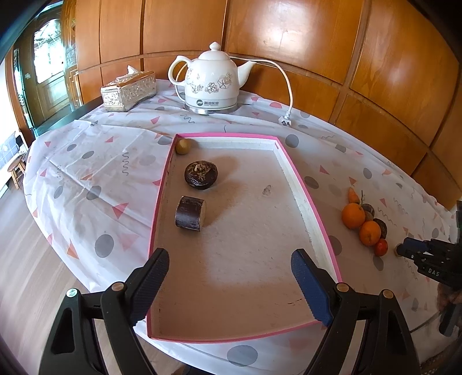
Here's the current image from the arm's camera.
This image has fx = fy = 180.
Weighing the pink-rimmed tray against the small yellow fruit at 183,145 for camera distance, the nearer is the pink-rimmed tray.
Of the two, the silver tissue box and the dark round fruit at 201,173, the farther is the silver tissue box.
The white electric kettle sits 35 cm from the camera.
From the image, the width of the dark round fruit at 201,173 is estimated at 5 cm.
